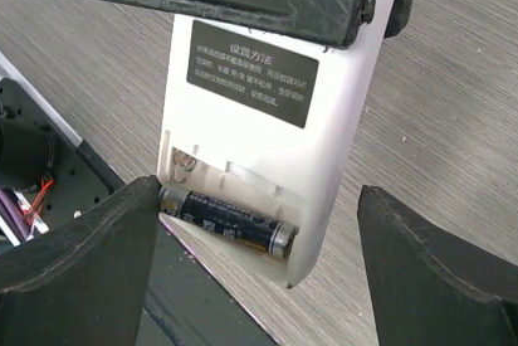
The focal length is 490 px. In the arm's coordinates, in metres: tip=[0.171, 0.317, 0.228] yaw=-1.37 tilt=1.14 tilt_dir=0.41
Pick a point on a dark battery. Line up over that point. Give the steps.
Dark battery: pixel (219, 217)
Where the gripper would land: (258, 193)
Offset right in the image ~ -0.004 m
Offset up in the image ~ -0.007 m
Image right, in the arm's axes = (cos(yaw), sin(yaw)) = (cos(-1.37), sin(-1.37)) = (0.199, -0.980)
Image up, in the arm's axes = (-sin(yaw), cos(yaw)) = (0.980, 0.199)
Move = offset right * image right + offset up * image up = -0.004 * (0.199, -0.980) + (-0.007) * (0.980, 0.199) = (-0.008, 0.003) m
Target = tip + move = (0.171, 0.317) + (-0.008, 0.003) = (0.163, 0.320) m
Distance to move = sqrt((-0.008)**2 + 0.003**2) = 0.009 m
Lined up before moving (within 0.02 m)? 0.009 < 0.02, so yes
